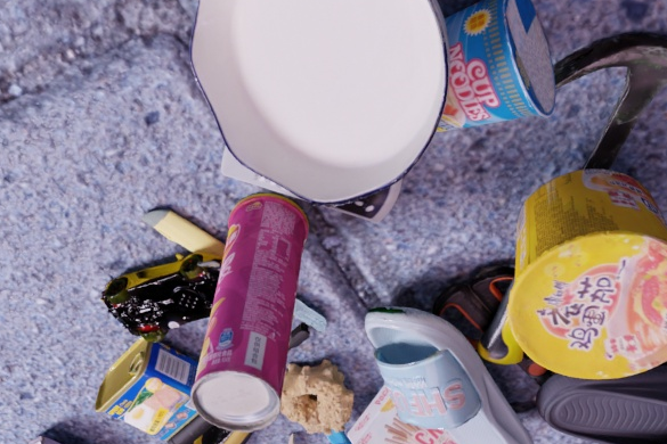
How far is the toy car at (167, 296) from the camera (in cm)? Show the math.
Edges: (111, 314), (218, 262)
Real size across the view ≈ 11.1 cm
Size in the image = √((218 − 111)² + (314 − 262)²) = 119 px
Focal length ≈ 1050 px
Distance = focal length × real size / size in the image = 1050 × 11.1 / 119 = 97.9 cm
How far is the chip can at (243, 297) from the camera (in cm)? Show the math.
Edges: (270, 193), (229, 429)
Real size across the view ≈ 19.7 cm
Size in the image = √((270 − 229)² + (429 − 193)²) = 240 px
Distance = focal length × real size / size in the image = 1050 × 19.7 / 240 = 86.2 cm
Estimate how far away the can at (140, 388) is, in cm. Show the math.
Edges: (105, 374), (197, 415)
Real size across the view ≈ 10.3 cm
Size in the image = √((197 − 105)² + (415 − 374)²) = 101 px
Distance = focal length × real size / size in the image = 1050 × 10.3 / 101 = 107.1 cm
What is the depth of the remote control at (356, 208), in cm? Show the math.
Edges: (220, 169), (394, 203)
Real size across the view ≈ 14.8 cm
Size in the image = √((394 − 220)² + (203 − 169)²) = 177 px
Distance = focal length × real size / size in the image = 1050 × 14.8 / 177 = 87.8 cm
